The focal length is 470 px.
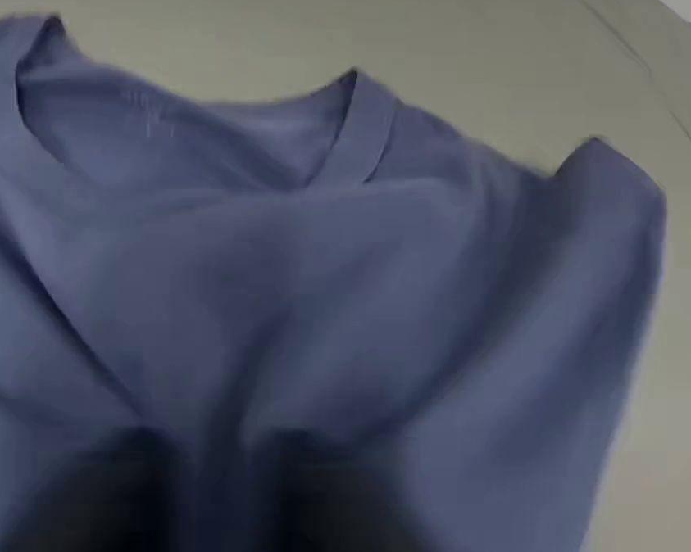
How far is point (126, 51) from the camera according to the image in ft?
0.65

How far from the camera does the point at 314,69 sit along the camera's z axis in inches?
8.94

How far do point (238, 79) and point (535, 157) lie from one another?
16.3 centimetres

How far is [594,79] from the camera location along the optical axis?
337 mm

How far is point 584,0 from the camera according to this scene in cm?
49.8

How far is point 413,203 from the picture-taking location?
0.638 feet

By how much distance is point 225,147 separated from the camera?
189mm

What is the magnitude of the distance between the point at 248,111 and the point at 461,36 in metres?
0.18

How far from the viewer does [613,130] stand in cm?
29.5

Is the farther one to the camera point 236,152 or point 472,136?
point 472,136

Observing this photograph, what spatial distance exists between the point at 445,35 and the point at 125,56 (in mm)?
211

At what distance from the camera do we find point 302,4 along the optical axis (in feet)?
0.86

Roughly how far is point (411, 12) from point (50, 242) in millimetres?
283

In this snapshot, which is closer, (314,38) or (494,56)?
(314,38)

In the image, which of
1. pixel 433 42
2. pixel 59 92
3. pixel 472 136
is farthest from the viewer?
pixel 433 42

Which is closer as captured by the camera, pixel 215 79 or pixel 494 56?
pixel 215 79

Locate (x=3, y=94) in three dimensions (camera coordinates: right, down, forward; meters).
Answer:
(-0.155, -0.085, 0.162)

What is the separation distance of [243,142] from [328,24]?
122 millimetres

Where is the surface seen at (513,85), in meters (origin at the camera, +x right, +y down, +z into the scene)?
(0.115, -0.119, 0.279)

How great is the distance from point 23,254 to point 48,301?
22 mm

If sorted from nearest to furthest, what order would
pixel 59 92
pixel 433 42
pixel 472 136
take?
1. pixel 59 92
2. pixel 472 136
3. pixel 433 42

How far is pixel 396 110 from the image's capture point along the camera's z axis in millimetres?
226

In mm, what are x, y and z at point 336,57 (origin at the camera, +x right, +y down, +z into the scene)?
(0, -119, 238)
